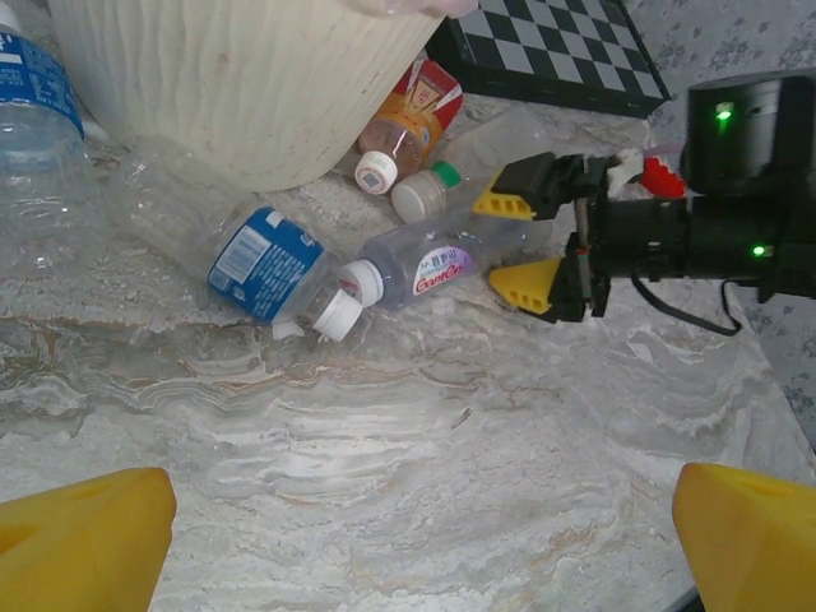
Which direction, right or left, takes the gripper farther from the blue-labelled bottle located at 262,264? Right.
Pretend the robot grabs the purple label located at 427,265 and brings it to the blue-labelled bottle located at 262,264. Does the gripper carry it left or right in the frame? Left.
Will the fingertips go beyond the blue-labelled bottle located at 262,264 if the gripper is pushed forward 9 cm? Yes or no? No.
